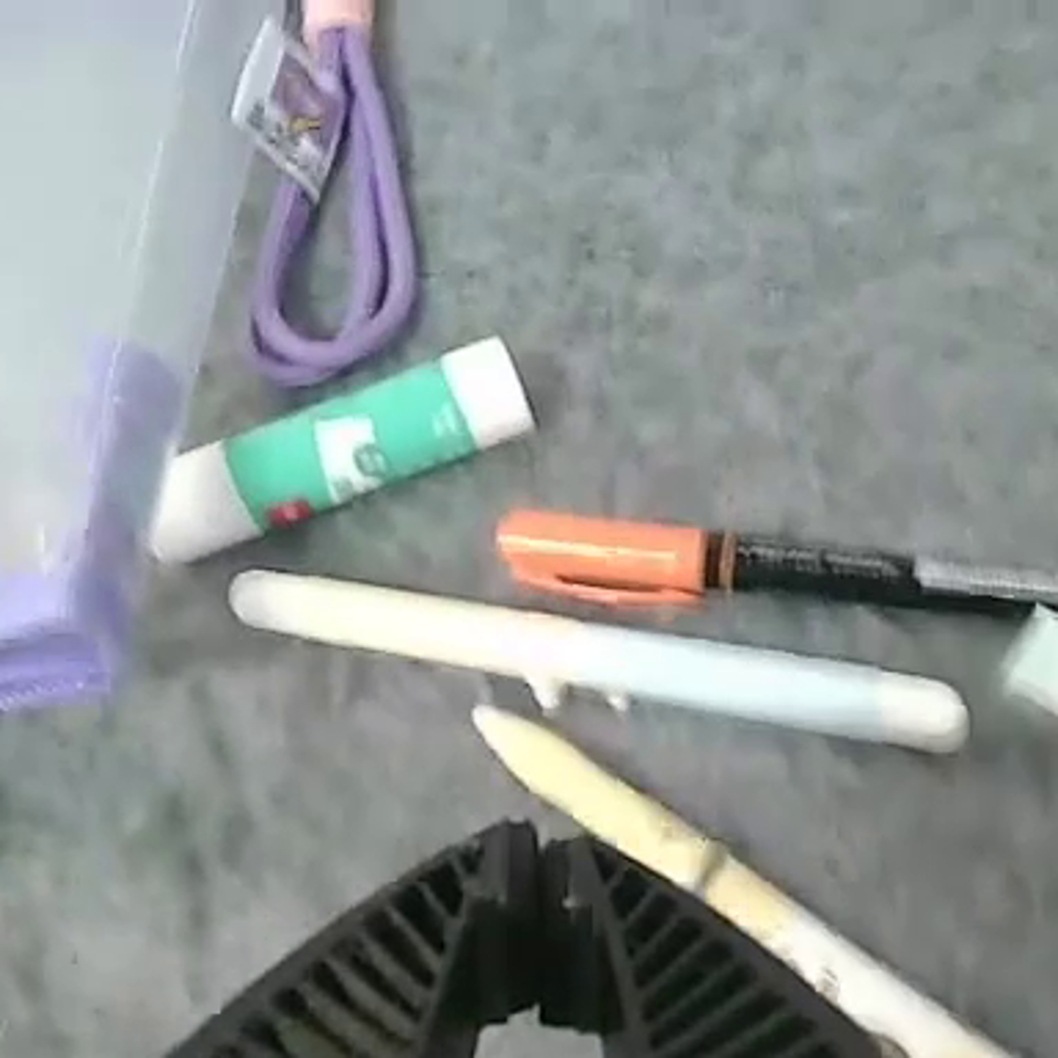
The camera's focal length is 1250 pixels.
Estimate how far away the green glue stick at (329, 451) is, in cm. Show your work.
Actual size ≈ 1.9 cm
Endpoints: (312, 406), (348, 498)
Size in the image = √((348 - 312)² + (498 - 406)²) = 99 px
Depth = focal length × actual size / size in the image = 1250 × 1.9 / 99 = 24.0 cm
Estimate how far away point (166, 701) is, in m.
0.257
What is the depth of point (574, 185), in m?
0.282
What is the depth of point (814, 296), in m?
0.261
